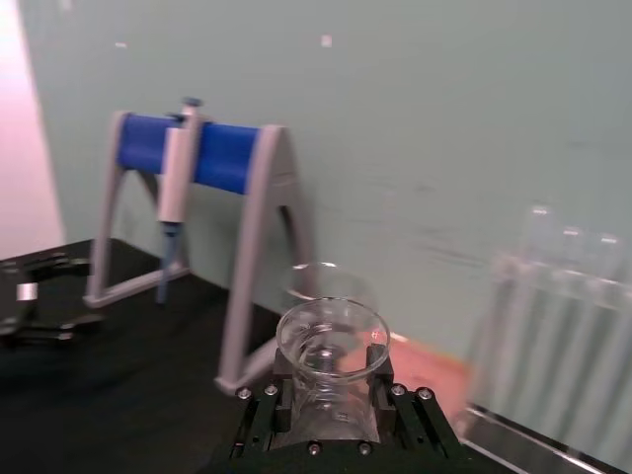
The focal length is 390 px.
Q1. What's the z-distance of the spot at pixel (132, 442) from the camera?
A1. 0.346 m

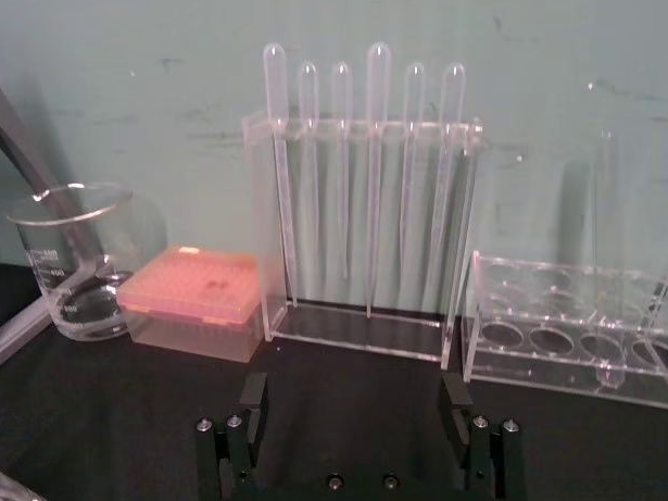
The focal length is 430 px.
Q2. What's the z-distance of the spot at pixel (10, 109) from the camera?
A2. 0.342 m

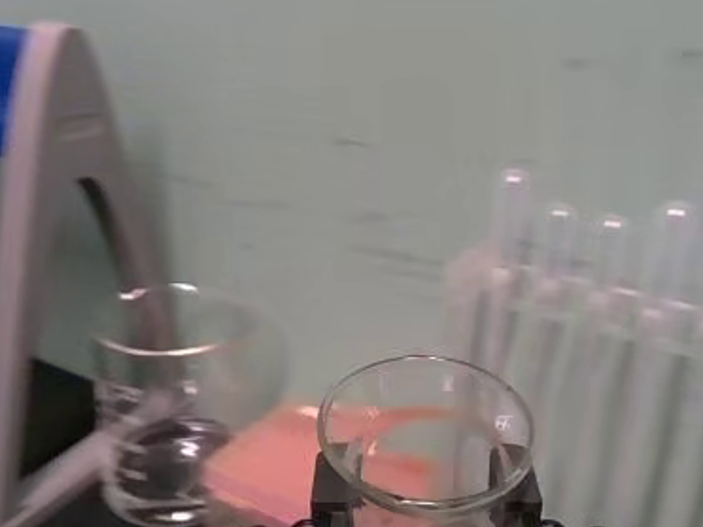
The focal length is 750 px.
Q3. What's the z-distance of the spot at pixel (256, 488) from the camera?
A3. 0.395 m

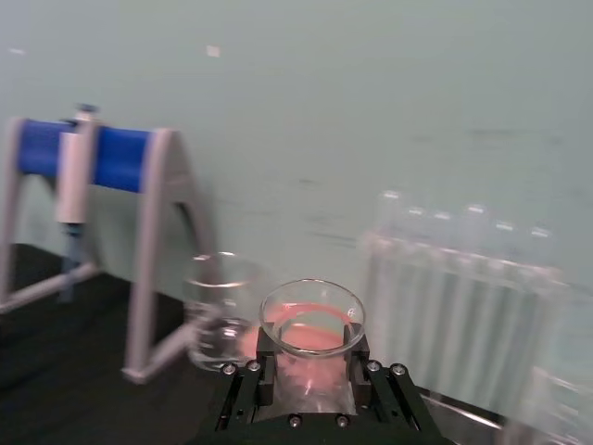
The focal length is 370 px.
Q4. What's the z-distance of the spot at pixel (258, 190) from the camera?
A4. 0.454 m

